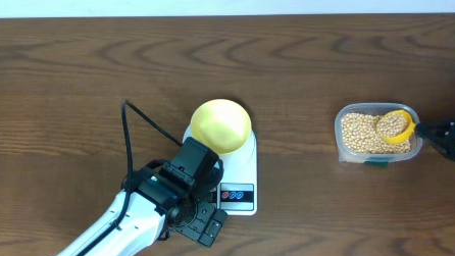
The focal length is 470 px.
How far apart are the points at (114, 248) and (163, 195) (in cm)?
10.3
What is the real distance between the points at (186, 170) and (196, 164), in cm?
1.6
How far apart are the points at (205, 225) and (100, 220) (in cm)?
25.5
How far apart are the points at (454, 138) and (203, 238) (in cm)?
43.2
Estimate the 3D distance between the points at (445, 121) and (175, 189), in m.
0.518
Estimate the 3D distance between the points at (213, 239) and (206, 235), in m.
0.014
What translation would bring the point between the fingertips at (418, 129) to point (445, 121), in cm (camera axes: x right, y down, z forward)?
2.9, -0.8, -3.5
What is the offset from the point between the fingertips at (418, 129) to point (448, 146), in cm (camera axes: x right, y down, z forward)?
1.5, 3.7, -7.0
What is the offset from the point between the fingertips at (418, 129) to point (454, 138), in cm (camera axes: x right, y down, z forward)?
1.1, 2.6, -9.5
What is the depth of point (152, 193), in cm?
57.0
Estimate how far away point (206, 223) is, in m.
0.742
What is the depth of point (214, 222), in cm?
76.1
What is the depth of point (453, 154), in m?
0.775
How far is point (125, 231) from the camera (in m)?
0.520
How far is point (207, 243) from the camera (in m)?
0.758
